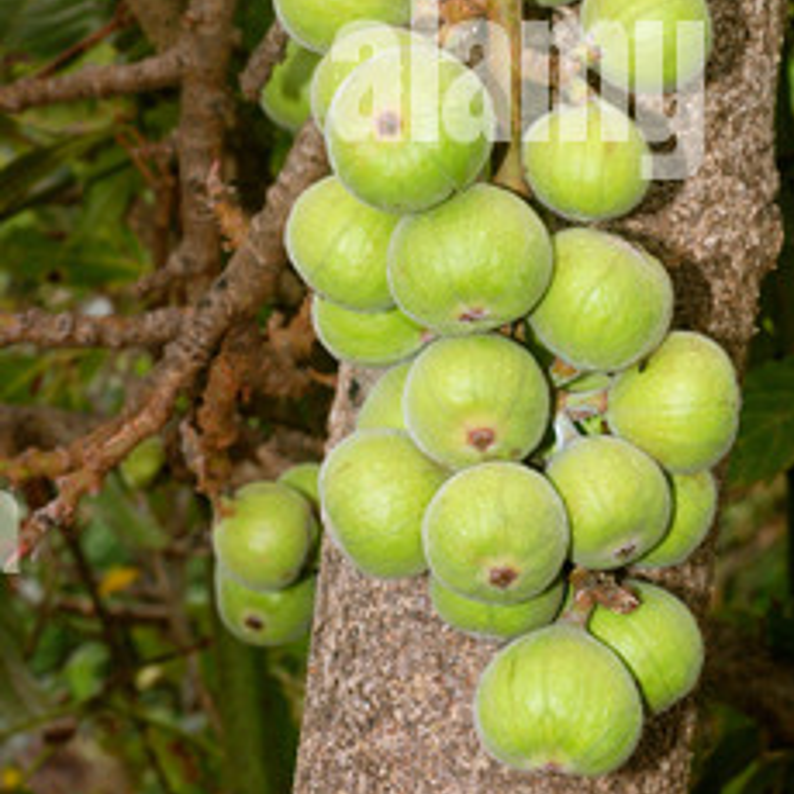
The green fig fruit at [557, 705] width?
Close to 3.2 cm.

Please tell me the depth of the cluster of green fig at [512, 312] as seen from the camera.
That's 48.1 cm.

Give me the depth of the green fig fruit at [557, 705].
It's roughly 47.2 cm from the lens.

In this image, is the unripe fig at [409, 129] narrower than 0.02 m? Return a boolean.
false

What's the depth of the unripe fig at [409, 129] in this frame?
Roughly 46.1 cm.

